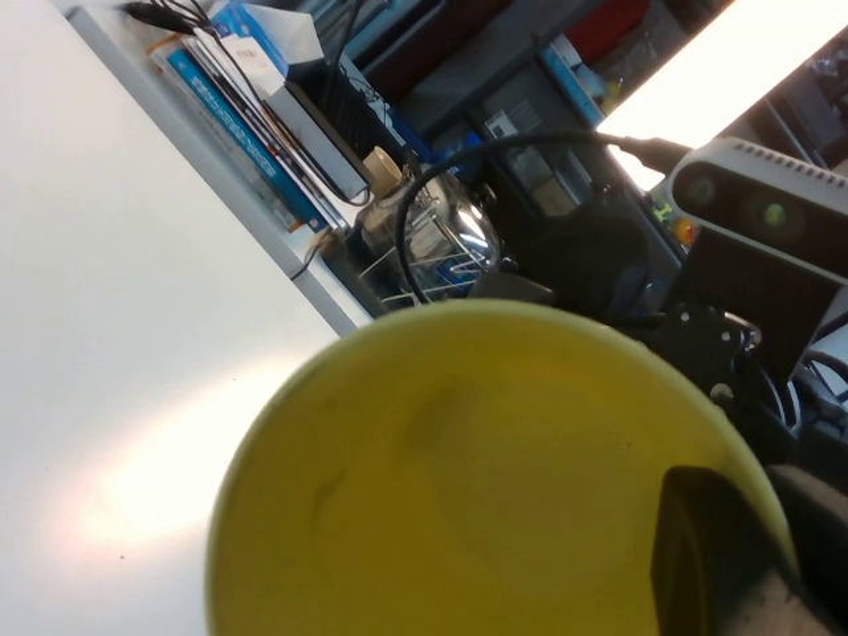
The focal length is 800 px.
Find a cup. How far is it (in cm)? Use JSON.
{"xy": [452, 490], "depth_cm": 16.4}
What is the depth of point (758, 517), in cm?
9.6
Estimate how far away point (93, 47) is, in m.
0.90
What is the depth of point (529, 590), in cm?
16.2
